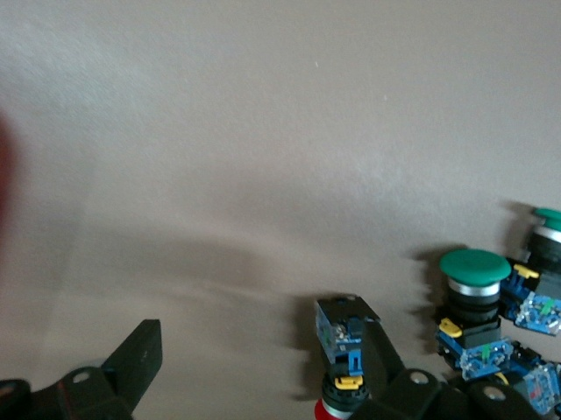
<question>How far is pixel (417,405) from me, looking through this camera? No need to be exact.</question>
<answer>93 millimeters</answer>
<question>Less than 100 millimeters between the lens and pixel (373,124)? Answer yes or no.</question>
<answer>no</answer>
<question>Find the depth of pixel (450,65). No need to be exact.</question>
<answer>203 millimeters</answer>
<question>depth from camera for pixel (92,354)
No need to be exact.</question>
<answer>201 millimeters</answer>
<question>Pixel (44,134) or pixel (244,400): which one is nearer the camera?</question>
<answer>pixel (44,134)</answer>
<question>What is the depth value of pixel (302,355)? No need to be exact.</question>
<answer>225 millimeters</answer>
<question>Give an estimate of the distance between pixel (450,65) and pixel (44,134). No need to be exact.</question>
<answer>232 millimeters</answer>
